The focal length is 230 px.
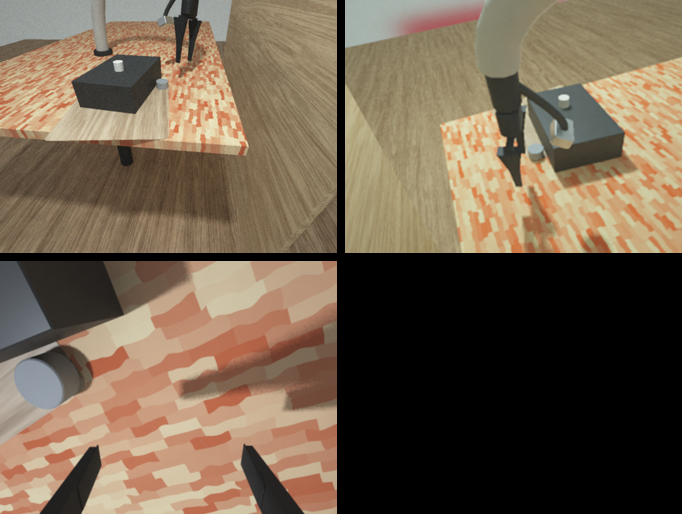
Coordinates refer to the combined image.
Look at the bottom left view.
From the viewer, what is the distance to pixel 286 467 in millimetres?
174

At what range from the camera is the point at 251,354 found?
0.490 feet

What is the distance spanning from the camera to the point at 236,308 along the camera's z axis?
142 mm

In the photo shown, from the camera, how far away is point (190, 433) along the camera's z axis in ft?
0.59

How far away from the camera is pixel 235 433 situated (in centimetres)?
17.2

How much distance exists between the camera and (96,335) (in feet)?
0.54

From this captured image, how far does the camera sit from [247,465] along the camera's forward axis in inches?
4.33

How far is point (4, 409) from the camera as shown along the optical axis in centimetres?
20.7

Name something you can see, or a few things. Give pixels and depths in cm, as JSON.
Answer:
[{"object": "cylinder", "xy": [46, 379], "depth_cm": 16.0}]
